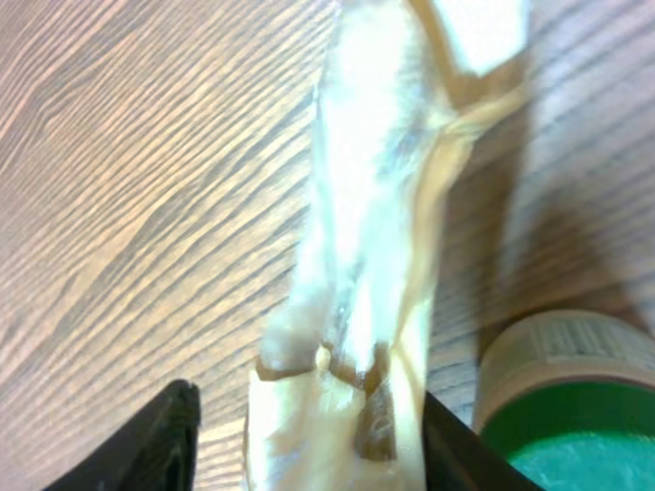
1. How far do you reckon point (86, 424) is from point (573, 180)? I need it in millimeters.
310 mm
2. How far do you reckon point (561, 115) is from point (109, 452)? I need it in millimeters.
168 mm
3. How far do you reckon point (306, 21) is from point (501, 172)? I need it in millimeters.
101 mm
